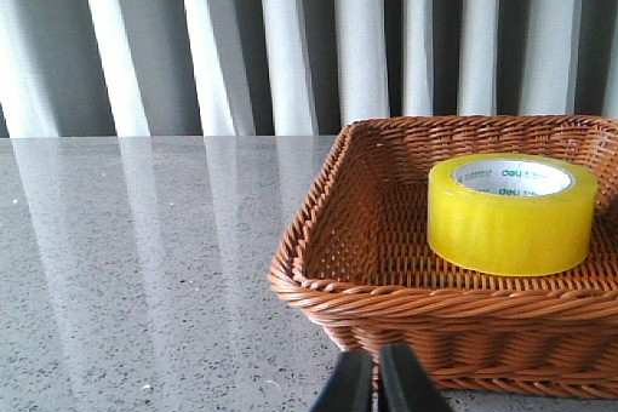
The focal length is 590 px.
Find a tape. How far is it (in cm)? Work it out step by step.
Position in the image: (510, 213)
Opposite edges: (428, 209), (591, 219)
Size in the image = √((591 - 428)² + (219 - 209)²) = 163 px
Physical size ≈ 10.7 cm
Distance from the camera = focal length · physical size / size in the image = 590 · 10.7 / 163 = 38.7 cm
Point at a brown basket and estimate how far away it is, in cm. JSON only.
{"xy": [469, 316], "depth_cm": 24.3}
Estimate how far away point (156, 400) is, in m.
0.296
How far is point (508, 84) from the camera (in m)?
0.768
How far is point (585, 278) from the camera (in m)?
0.382
